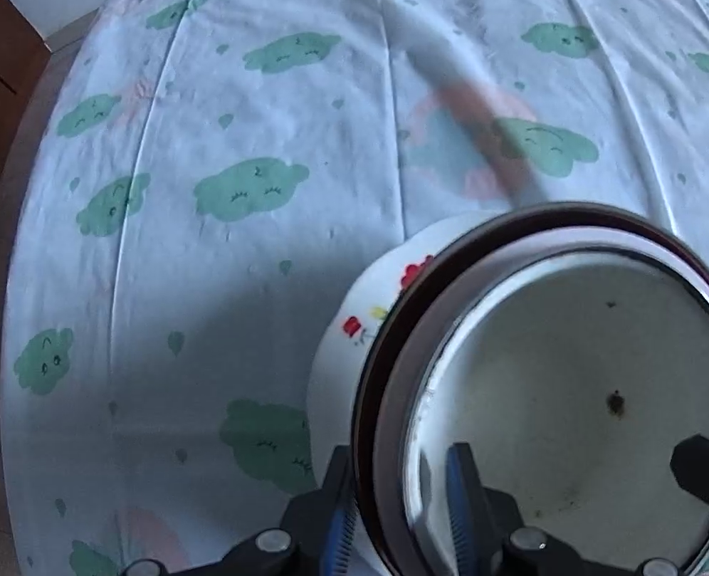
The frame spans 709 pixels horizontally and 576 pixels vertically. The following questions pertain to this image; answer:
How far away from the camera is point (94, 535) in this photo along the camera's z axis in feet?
0.681

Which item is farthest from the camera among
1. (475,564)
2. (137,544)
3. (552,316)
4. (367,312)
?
(137,544)

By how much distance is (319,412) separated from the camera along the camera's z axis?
168 millimetres

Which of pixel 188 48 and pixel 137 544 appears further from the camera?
pixel 188 48

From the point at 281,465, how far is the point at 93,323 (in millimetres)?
155

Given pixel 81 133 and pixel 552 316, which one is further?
pixel 81 133

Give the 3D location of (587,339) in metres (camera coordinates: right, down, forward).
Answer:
(0.075, 0.015, 0.126)

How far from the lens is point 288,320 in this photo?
22.9 cm

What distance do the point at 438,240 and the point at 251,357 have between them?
11.4cm

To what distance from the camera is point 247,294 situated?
23.6cm

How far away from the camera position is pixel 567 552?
0.061 metres

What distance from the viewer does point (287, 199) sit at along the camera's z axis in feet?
0.821

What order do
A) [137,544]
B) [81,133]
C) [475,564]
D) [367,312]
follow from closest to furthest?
1. [475,564]
2. [367,312]
3. [137,544]
4. [81,133]

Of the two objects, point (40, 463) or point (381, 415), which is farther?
point (40, 463)

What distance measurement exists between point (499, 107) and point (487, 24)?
0.093 meters

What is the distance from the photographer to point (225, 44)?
30.5cm

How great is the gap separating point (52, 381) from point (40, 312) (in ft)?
0.173

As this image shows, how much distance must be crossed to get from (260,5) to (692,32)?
394mm

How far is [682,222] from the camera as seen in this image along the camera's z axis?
215mm

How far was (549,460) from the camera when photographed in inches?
5.08

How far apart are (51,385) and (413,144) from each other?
0.282 meters

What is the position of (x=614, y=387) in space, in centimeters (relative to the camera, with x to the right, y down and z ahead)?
(8.8, 3.2, 12.6)

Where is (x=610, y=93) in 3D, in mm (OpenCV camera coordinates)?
(173, -145, 248)
